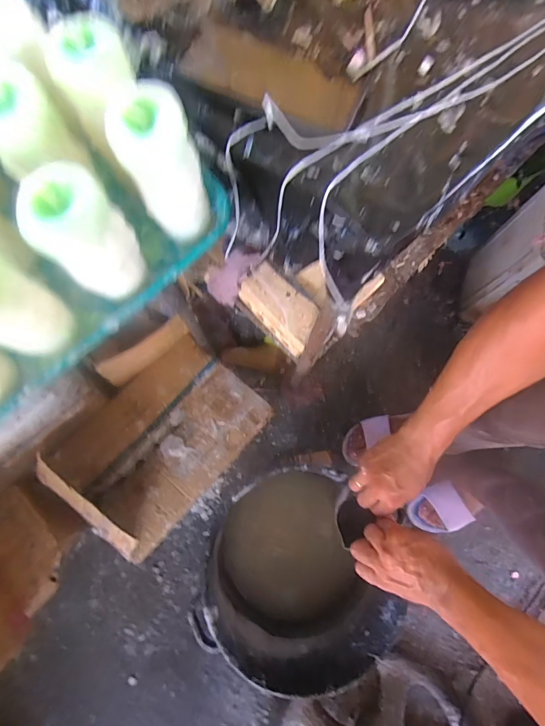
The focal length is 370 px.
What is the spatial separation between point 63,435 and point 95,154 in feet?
2.478

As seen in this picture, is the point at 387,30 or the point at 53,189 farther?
the point at 387,30

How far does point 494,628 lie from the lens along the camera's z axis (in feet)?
1.214

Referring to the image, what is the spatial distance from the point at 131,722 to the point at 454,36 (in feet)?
4.421

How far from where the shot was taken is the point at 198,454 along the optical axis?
0.863 meters

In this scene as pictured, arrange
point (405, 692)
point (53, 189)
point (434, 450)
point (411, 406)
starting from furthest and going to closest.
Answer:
1. point (411, 406)
2. point (405, 692)
3. point (434, 450)
4. point (53, 189)

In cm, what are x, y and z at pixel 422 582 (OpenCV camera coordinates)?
(18.2, 26.6, 44.4)

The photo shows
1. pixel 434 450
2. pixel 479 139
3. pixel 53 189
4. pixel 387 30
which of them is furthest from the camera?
pixel 434 450

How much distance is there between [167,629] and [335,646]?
1.447ft

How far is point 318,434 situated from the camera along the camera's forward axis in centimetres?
102.6

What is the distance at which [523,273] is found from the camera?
84.0 cm

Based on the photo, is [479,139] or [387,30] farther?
[387,30]

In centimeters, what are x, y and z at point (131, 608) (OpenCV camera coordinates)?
(-34.3, 59.8, 89.2)

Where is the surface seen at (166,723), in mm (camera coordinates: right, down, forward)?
(-246, 837, 851)

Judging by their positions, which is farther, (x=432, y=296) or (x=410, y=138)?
(x=432, y=296)

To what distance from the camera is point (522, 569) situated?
0.940 meters

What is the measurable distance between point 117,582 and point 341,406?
0.726 meters

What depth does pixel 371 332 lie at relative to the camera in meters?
1.101

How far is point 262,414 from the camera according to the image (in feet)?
2.944

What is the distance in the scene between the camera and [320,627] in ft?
2.641

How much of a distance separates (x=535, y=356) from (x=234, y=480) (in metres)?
0.781

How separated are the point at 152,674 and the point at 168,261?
1009 millimetres

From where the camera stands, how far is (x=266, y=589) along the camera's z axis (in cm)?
85.2
